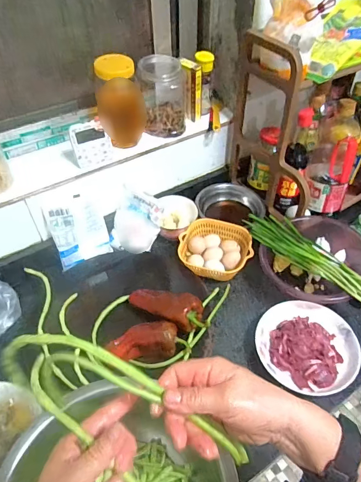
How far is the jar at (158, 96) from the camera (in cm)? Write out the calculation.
Edge pixels: (159, 54), (164, 138)
Actual size ≈ 18.0 cm
Size in the image = √((164 - 159)² + (138 - 54)²) = 84 px
Focal length ≈ 360 px
Depth = focal length × actual size / size in the image = 360 × 18.0 / 84 = 77.1 cm
